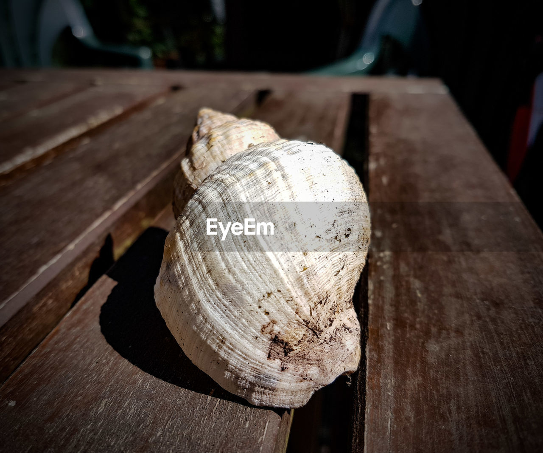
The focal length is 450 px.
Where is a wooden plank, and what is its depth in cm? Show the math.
Position in the image: (307, 115)
Endpoints: (258, 109), (346, 122)
Size in pixels = √((346 - 258)² + (122 - 109)²) = 89 px
Real size ≈ 5.1 cm
Depth = focal length · real size / size in pixels = 450 · 5.1 / 89 = 25.8 cm
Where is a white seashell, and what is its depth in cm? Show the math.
Position in the image: (270, 277)
Endpoints: (250, 401), (292, 142)
Size in pixels = √((292 - 250)² + (401 - 142)²) = 262 px
Real size ≈ 6.0 cm
Depth = focal length · real size / size in pixels = 450 · 6.0 / 262 = 10.3 cm
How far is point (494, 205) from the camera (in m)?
0.172
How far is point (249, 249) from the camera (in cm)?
10.0
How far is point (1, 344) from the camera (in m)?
0.118
